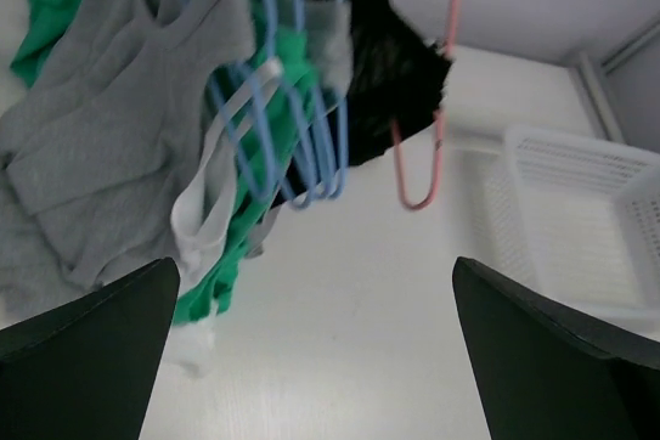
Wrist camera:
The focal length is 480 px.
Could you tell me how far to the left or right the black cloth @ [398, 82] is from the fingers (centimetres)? right 6.0
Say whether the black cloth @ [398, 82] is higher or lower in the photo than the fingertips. higher
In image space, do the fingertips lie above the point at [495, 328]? yes
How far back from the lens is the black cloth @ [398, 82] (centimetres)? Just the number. 35.5
